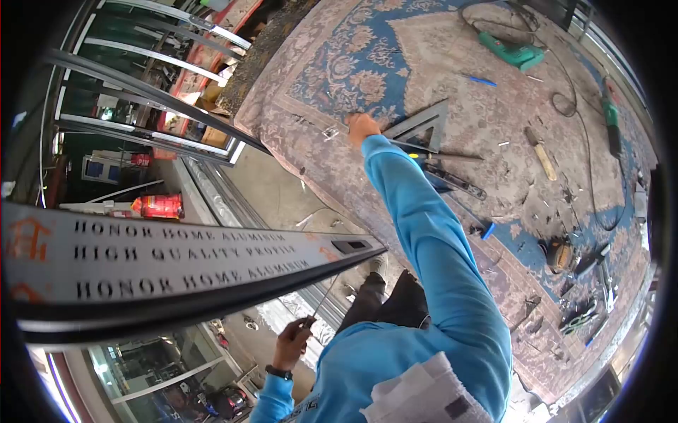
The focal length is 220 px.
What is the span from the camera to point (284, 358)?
0.430m

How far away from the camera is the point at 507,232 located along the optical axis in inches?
17.14

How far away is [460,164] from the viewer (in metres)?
0.495

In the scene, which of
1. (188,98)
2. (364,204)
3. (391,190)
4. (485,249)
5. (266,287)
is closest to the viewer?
(266,287)

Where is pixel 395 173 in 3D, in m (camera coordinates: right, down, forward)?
(0.117, -0.085, 0.399)

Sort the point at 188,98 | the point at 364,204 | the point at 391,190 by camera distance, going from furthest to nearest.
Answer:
1. the point at 188,98
2. the point at 364,204
3. the point at 391,190

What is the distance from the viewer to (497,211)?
17.78 inches

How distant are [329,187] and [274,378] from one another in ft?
1.844

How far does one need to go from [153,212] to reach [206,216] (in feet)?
3.074

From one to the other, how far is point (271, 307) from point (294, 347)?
56.89 inches

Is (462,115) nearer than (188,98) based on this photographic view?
Yes

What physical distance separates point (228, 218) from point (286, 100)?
1.615 metres

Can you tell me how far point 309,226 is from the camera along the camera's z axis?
156.7 centimetres

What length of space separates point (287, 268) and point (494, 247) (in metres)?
0.544

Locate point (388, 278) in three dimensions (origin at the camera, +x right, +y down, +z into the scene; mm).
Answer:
(341, 380, 1299)

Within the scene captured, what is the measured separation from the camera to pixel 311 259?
201mm

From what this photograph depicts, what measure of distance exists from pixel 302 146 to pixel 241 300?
2.169ft

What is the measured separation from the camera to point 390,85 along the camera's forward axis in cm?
56.5

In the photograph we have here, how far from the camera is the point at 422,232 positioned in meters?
0.307

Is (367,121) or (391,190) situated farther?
(367,121)

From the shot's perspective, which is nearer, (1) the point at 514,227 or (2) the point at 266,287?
(2) the point at 266,287

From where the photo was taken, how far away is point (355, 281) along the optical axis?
1.496m

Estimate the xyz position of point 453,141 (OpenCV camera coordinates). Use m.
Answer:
(0.322, -0.204, 0.497)
